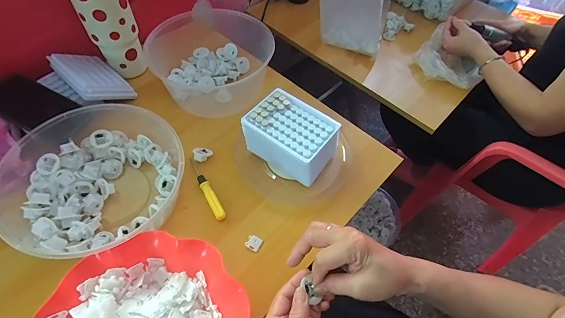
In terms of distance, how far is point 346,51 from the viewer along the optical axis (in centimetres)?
77.9

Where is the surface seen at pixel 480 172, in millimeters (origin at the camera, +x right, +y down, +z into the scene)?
(492, 34, 757)

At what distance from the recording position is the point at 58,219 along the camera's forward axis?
0.420 meters

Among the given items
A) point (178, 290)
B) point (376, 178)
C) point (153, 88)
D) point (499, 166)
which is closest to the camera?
point (178, 290)

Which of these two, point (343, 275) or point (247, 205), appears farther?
point (247, 205)

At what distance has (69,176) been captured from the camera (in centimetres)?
45.9

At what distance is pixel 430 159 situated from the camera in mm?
865

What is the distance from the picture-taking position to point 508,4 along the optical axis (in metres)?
1.193

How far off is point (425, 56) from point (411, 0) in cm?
23.8

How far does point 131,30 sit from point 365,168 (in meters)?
0.498

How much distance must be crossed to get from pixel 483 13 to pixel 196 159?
0.978m

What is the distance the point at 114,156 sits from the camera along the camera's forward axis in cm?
50.3

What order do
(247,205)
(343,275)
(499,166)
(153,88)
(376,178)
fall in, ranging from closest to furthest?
(343,275), (247,205), (376,178), (153,88), (499,166)

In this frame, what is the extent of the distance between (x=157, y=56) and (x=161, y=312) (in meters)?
0.516

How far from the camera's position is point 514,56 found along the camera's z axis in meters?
1.062

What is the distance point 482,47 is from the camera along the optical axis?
2.327ft

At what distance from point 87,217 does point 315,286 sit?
347 millimetres

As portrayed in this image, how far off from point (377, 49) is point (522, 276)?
3.117 ft

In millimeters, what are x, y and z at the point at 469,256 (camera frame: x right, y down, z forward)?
(647, 339, 1054)

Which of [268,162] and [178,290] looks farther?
[268,162]

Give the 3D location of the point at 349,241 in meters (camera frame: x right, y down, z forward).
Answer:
(0.071, 0.089, 0.327)

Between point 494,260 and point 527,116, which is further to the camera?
point 494,260

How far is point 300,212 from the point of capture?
0.487 m
